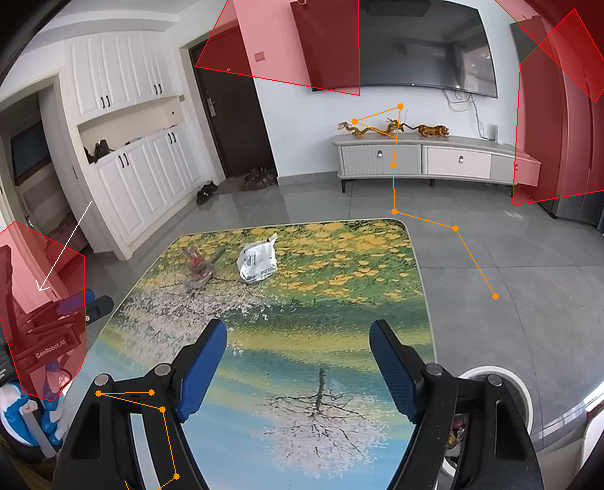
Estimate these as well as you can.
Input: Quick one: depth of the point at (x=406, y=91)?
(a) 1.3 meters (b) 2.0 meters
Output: (a)
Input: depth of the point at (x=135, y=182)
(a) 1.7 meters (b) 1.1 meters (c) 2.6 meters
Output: (a)
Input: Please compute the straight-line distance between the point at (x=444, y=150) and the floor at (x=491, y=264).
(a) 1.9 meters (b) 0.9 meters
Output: (b)
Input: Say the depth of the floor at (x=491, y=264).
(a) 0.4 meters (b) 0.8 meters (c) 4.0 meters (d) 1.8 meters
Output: (b)
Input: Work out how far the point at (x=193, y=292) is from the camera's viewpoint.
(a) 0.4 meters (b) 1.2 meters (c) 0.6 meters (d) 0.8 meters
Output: (a)
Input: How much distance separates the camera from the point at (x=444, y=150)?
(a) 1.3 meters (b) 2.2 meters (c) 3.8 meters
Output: (a)
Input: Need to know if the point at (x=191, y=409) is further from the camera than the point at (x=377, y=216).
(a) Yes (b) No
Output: (b)
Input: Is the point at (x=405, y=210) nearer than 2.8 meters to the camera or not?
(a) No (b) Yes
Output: (b)
